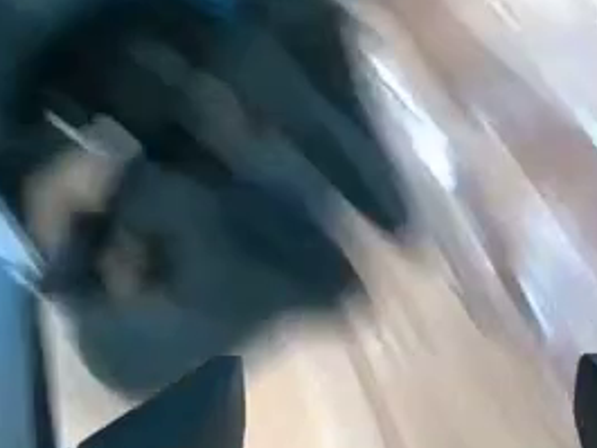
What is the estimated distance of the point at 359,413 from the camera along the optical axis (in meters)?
0.404

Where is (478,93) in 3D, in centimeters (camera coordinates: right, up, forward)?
(11.7, 8.3, 46.4)

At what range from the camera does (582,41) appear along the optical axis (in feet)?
1.451

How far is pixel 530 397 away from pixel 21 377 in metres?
0.384

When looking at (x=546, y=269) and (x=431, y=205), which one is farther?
(x=431, y=205)

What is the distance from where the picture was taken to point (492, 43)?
47.7 centimetres

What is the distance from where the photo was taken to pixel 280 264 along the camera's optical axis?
8.90 inches

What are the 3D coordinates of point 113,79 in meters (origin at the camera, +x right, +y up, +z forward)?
(-0.057, 0.045, 0.234)

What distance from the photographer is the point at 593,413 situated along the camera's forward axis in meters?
0.095

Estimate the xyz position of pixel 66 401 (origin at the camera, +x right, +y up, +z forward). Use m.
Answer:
(-0.163, -0.127, 0.522)

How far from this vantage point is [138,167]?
0.241m

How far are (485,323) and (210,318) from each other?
173mm

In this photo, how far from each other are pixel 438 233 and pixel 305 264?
0.222m

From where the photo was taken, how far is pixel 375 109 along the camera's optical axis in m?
0.503

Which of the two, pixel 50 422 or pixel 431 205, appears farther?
pixel 50 422

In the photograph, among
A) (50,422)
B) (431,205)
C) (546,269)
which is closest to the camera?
(546,269)

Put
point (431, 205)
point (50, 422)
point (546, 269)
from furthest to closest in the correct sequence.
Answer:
point (50, 422) → point (431, 205) → point (546, 269)

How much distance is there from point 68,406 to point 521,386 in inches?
12.62

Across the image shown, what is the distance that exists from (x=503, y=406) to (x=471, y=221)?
0.369 feet

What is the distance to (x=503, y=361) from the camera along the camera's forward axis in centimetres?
37.5

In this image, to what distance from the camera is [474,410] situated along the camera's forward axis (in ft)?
1.216

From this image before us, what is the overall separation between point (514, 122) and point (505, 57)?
53mm
